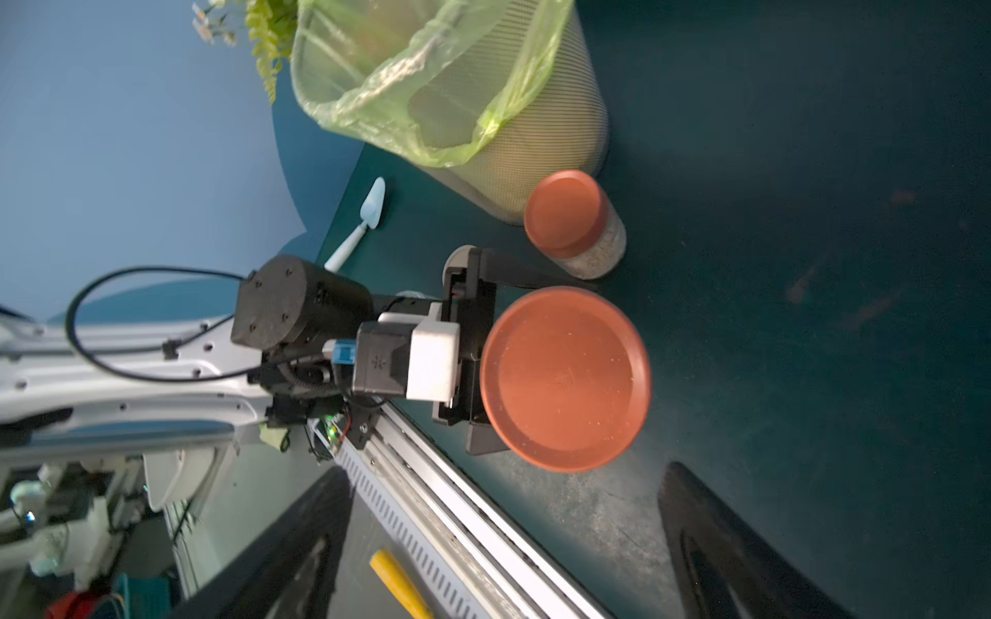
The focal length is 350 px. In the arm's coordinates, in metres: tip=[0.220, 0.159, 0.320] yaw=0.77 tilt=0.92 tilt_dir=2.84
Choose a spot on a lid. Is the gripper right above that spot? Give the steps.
Lid: pixel (565, 366)
Spot straight below the gripper: (584, 459)
Gap right in the picture ≈ -0.003 m
Gap up in the picture ≈ 0.037 m
Picture right, in the arm's axes = (cos(yaw), sin(yaw)) = (cos(0.77), sin(0.77)) = (0.718, 0.696)
Picture up, in the arm's axes = (-sin(yaw), cos(yaw)) = (-0.696, 0.718)
Move = gap right × picture right + gap up × picture up = -0.003 × (0.718, 0.696) + 0.037 × (-0.696, 0.718) = (-0.028, 0.024) m
Goal = tip + move = (0.220, 0.159) + (-0.028, 0.024) = (0.192, 0.183) m
Length of the move = √((-0.028)² + 0.024²) = 0.037 m
Lined up (within 0.02 m)? 0.037 ≥ 0.02, so no
